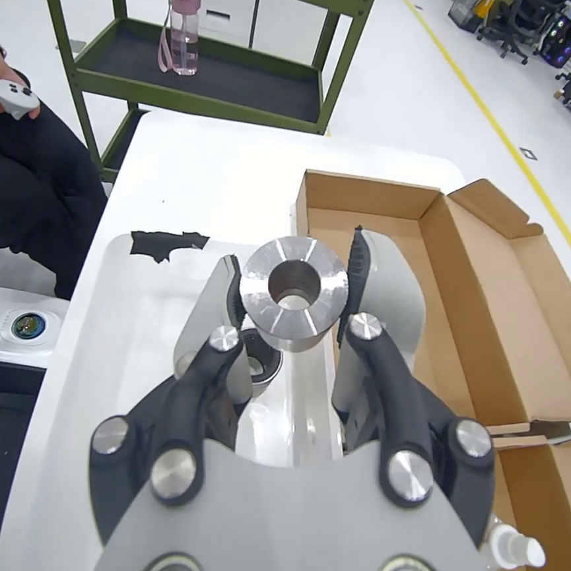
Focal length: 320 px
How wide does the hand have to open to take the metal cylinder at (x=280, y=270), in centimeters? 4 cm
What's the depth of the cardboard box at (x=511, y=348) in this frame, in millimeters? 347 mm
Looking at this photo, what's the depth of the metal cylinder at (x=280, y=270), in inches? 5 in
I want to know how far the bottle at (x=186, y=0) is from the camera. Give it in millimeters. 746 mm
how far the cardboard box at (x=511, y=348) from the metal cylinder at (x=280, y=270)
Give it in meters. 0.35 m
